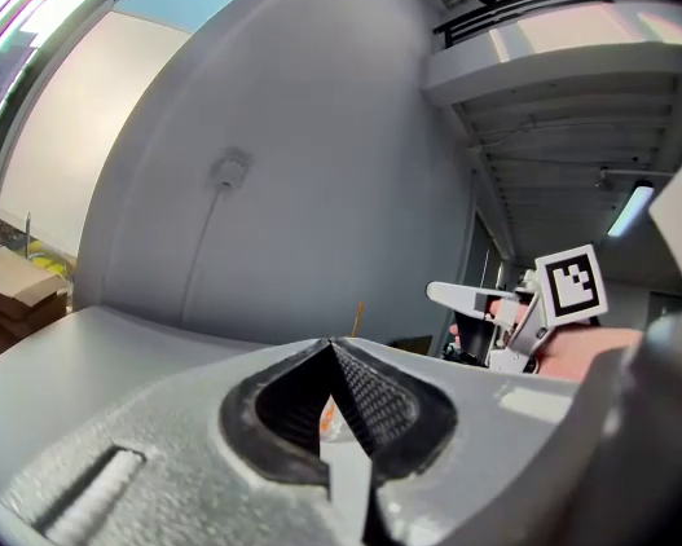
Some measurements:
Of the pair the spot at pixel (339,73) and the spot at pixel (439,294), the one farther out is the spot at pixel (339,73).
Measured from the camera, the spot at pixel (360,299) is 94.6 cm away.
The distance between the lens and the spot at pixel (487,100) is 97.1 cm.
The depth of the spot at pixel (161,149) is 35.9 cm.
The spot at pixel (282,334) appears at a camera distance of 73.3 cm.
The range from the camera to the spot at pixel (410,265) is 116.0 cm.
